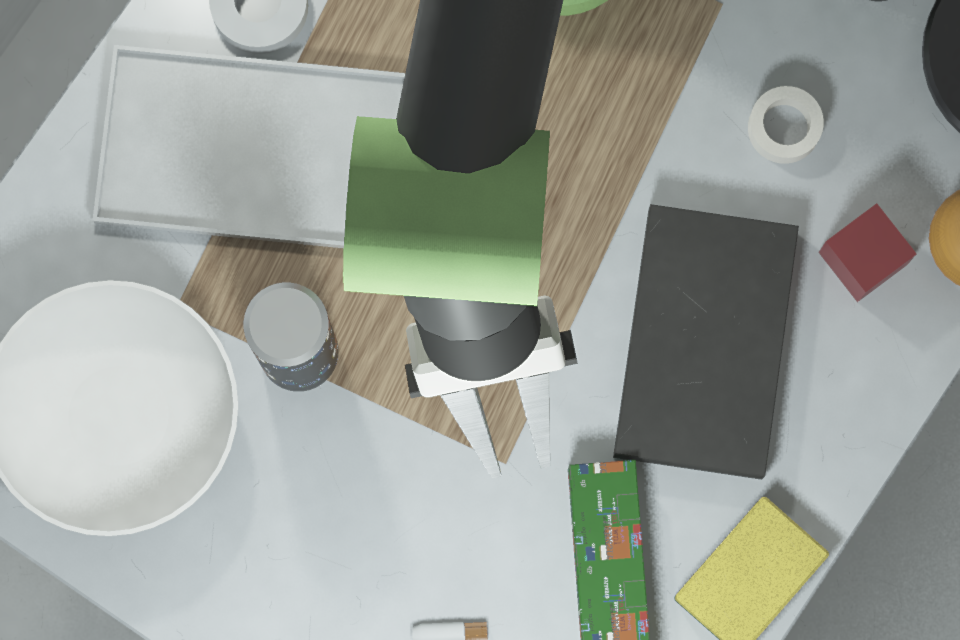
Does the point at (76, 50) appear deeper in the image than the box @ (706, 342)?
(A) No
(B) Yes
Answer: (B)
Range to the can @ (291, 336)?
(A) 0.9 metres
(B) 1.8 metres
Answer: (B)
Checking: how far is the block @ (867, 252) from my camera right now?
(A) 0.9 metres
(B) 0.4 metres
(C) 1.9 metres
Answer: (C)
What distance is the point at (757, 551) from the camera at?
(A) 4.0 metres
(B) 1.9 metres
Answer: (B)
